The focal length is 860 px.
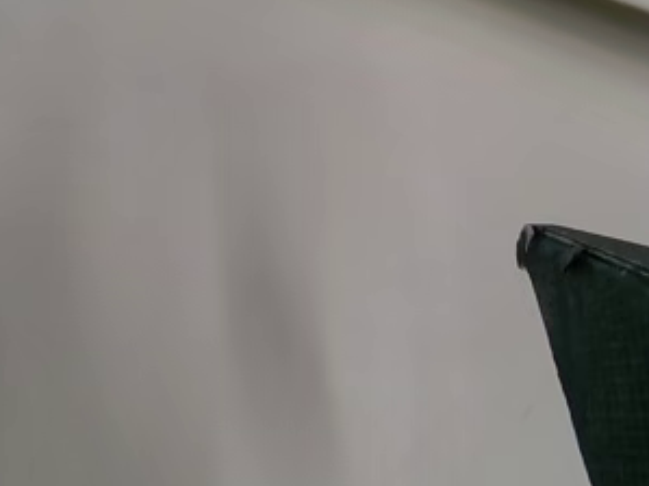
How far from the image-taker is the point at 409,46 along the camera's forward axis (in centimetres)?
28.3

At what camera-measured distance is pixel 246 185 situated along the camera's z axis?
8.89 inches

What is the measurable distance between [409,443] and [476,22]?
0.548 feet

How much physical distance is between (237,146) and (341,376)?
7.7 cm

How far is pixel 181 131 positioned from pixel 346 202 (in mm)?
50

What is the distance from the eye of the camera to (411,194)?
0.233 meters

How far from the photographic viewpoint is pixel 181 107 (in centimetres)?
24.3

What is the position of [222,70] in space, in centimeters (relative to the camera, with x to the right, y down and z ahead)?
(-3.1, -5.3, 25.9)

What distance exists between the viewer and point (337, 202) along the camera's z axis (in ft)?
0.744

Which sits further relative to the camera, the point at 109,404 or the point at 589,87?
the point at 589,87

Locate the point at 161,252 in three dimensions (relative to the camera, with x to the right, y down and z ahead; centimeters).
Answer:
(-4.0, 0.2, 20.6)

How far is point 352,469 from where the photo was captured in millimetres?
176

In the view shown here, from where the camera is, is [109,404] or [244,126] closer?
[109,404]

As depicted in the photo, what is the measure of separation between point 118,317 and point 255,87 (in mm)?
95

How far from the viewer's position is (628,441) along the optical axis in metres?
0.086

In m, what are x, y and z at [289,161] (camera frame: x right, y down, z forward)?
(-0.010, -0.022, 0.235)

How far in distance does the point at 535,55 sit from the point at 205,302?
15.1 centimetres

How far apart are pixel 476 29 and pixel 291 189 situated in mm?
107

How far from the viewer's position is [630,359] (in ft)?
0.283

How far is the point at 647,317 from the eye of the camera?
0.275ft
